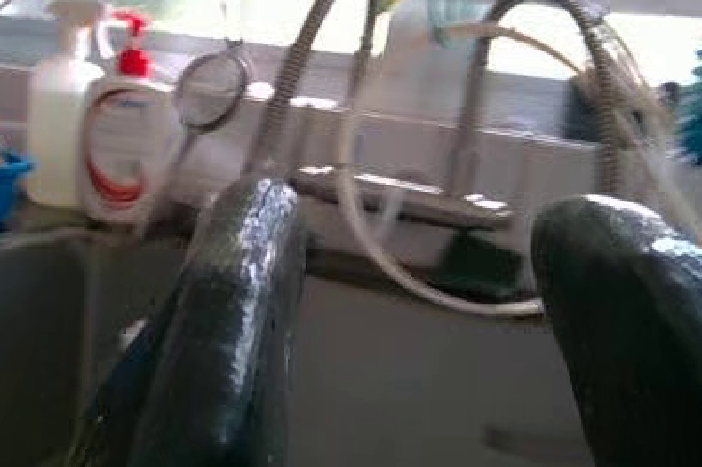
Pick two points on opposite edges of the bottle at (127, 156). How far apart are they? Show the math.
Real size ≈ 15.7 cm
Edges: (116, 223), (145, 51)
Size in pixels = sqrt((145 - 116)^2 + (223 - 51)^2) = 174 px
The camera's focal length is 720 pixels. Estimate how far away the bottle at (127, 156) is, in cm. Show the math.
Depth = focal length * real size / size in pixels = 720 * 15.7 / 174 = 65.0 cm
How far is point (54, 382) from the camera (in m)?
0.63
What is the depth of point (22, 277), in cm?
57.4
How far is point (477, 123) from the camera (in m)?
0.55
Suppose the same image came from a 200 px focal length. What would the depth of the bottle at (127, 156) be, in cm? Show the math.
Depth = focal length * real size / size in pixels = 200 * 15.7 / 174 = 18.0 cm
